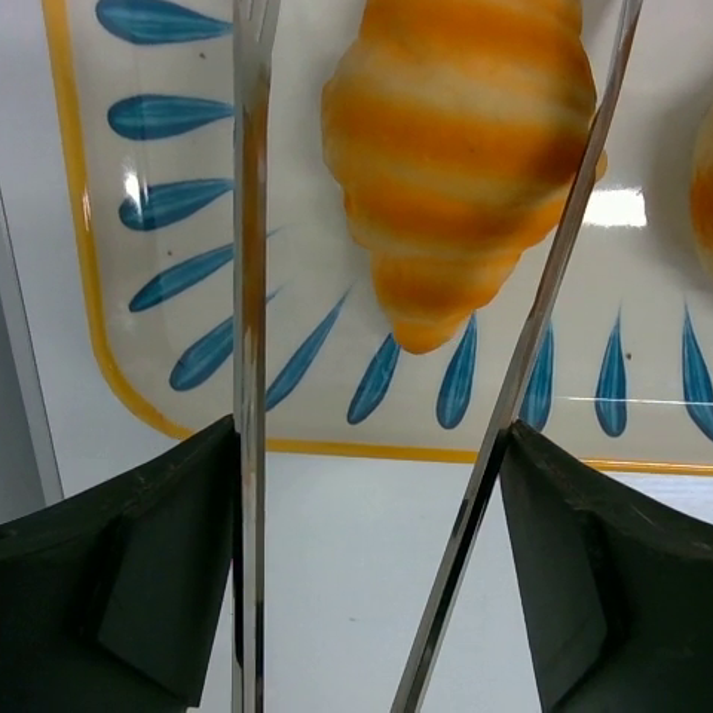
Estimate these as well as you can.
Q1. What forward distance along the gripper's axis separates the fingertips from the white plate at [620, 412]?
A) 23mm
B) 13mm
C) 41mm
A1. C) 41mm

Q2. Estimate the straight-line distance from the gripper tips to the ridged croissant at [458, 103].
A) 86mm
B) 42mm
A2. A) 86mm

Q3. Could you work out how far sideways the hand has to go to line up with the white plate?
A) 89mm right
B) 89mm left
A3. A) 89mm right

